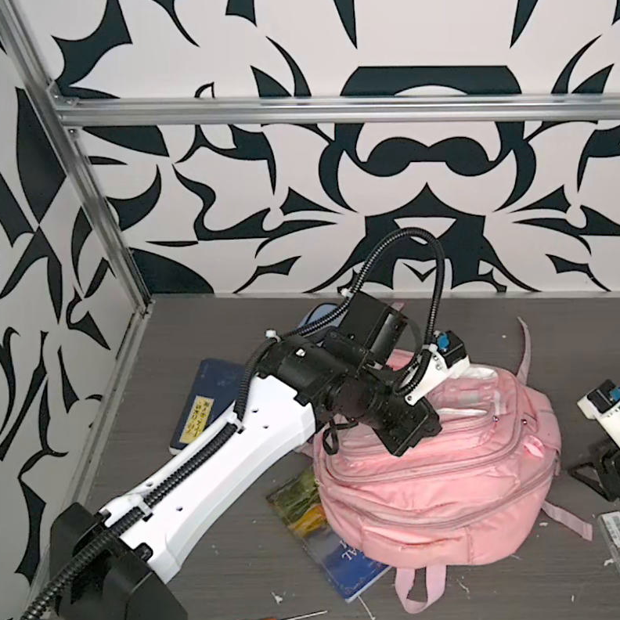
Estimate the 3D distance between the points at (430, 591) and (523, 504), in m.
0.173
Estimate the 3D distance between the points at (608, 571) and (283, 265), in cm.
82.9
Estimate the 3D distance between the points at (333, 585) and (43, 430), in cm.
53.3
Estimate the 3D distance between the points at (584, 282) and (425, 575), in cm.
77.6
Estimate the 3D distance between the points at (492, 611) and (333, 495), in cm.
29.4
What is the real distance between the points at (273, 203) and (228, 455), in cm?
74.5
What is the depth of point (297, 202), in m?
1.112
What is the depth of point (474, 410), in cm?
81.3
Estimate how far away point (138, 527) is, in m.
0.441
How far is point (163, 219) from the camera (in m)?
1.144
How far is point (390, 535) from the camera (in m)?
0.744
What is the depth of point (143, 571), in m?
0.414
